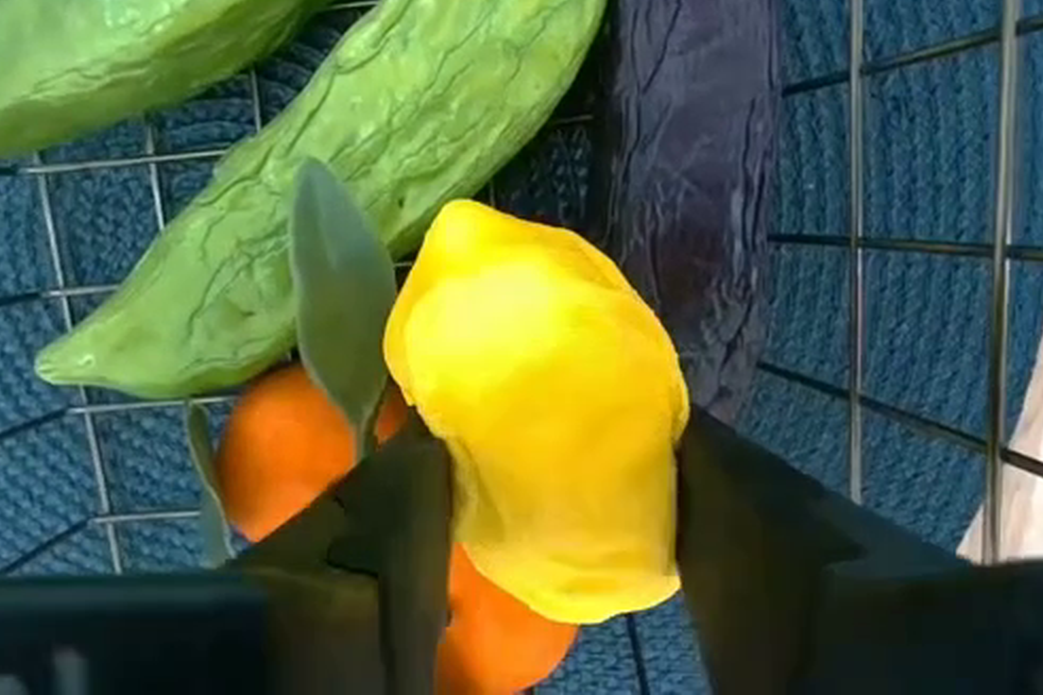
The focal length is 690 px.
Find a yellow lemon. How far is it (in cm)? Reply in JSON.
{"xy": [529, 347], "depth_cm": 8.9}
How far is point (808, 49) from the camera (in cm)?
14.1
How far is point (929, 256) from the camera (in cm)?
14.7
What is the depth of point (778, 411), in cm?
15.6
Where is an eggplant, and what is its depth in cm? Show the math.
Position in the image: (685, 171)
Edges: (595, 164), (773, 177)
Size in the image = √((773 - 595)² + (177 - 164)²) = 178 px
True size ≈ 3.1 cm
Depth = focal length · true size / size in the image = 690 · 3.1 / 178 = 12.0 cm
